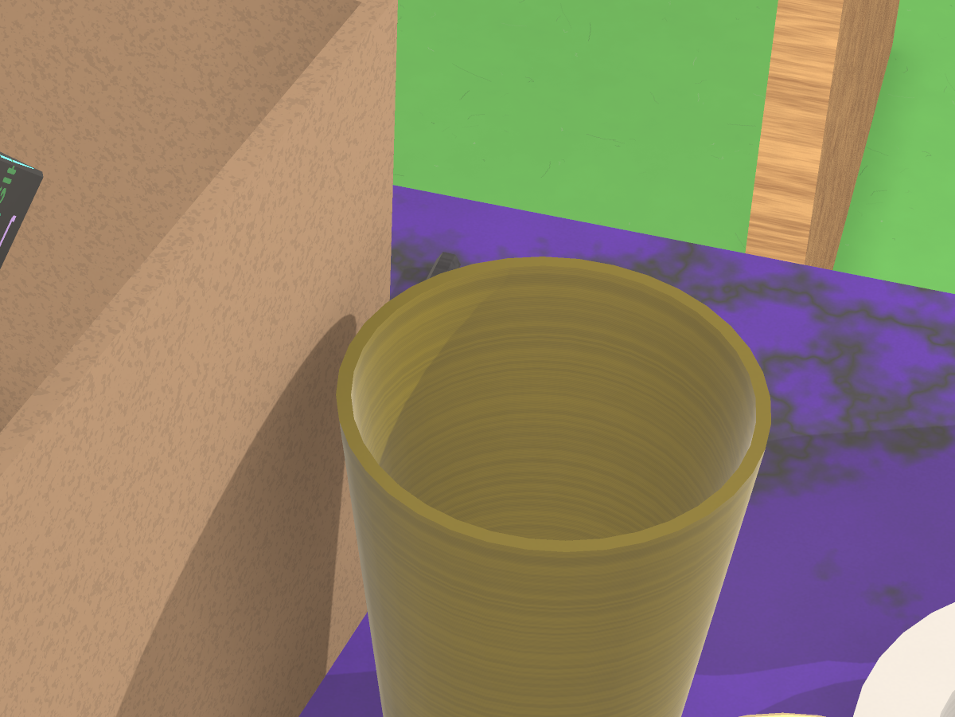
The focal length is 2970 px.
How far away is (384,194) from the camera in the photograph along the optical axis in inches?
24.36

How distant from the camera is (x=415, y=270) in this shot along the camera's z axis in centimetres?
79.1

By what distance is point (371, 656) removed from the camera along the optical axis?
2.253 ft

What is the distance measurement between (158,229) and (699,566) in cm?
15.0

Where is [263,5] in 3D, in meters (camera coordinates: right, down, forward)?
(-0.043, -0.071, 0.599)

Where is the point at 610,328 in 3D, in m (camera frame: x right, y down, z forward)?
(0.028, -0.006, 0.628)

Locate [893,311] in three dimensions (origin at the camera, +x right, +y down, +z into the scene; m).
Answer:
(0.110, -0.013, 0.786)

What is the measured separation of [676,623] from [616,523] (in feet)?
0.21

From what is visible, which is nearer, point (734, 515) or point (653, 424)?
point (734, 515)

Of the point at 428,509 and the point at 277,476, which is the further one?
the point at 277,476

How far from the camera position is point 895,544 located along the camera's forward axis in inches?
28.39

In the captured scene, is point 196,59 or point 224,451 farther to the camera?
point 196,59

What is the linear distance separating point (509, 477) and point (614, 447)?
1.00 inches

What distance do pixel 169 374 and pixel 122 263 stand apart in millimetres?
129

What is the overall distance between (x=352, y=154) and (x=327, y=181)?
0.44 inches

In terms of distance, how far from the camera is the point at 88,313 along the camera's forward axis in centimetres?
67.8

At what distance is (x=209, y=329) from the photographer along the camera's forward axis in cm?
55.0

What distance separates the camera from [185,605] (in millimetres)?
582

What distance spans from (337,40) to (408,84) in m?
1.85

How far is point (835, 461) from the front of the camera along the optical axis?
0.74 meters

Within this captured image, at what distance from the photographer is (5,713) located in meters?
0.52
